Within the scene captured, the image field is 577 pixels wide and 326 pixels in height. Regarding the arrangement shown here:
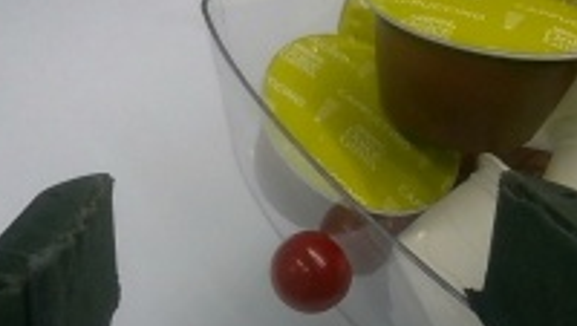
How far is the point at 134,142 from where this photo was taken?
314mm

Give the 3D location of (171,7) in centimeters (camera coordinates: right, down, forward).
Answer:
(-7.3, -9.7, 38.7)

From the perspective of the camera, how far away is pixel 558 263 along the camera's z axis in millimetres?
84

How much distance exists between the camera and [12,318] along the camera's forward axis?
0.064 metres

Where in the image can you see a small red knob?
(313, 269)

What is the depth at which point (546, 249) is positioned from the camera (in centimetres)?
8.7

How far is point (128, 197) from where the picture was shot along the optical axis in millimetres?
292

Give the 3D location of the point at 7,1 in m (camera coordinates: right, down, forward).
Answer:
(-0.176, -0.101, 0.380)

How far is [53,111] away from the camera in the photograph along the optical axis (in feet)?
1.063

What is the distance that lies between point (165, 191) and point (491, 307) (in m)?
0.216

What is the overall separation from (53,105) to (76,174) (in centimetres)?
5.1

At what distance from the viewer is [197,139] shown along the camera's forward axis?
31.8 cm

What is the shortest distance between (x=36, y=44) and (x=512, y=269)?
32.9cm

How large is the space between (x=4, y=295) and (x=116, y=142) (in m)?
0.257

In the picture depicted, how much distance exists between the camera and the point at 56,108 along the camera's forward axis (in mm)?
325
